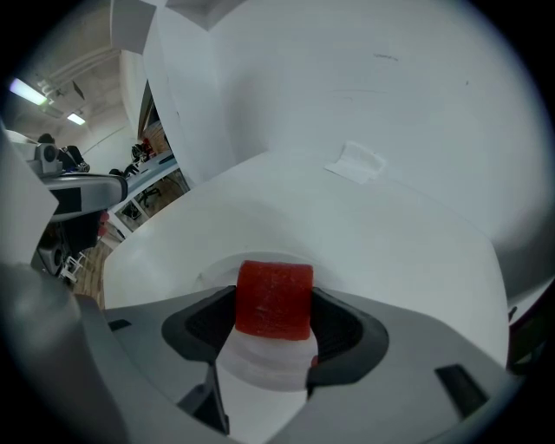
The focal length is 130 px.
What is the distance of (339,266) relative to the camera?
153 millimetres

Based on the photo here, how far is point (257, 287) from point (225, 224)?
148 mm

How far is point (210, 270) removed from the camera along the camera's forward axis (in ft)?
0.500

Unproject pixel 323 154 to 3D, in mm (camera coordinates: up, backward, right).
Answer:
(195, -343, 132)

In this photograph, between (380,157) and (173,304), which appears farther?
(380,157)

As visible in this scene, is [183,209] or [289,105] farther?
[289,105]

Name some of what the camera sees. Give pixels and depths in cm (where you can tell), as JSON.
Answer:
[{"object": "tag", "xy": [359, 159], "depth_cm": 28.5}, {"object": "small round white plate", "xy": [259, 368]}, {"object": "meat", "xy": [274, 298], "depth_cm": 9.6}]

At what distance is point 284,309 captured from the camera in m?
0.094

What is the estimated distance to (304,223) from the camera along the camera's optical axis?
20.6 centimetres

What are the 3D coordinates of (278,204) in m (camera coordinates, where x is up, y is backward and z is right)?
(0.034, -0.242, 0.003)

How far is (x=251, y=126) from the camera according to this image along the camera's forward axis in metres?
0.420

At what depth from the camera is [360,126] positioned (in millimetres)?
234

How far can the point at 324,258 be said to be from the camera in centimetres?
16.3

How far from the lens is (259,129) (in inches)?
16.27

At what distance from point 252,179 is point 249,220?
143 mm

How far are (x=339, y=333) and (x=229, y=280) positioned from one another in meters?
0.124

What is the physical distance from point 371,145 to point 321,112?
149 millimetres

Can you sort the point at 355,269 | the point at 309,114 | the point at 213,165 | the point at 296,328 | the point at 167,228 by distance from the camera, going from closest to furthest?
the point at 296,328
the point at 355,269
the point at 167,228
the point at 309,114
the point at 213,165
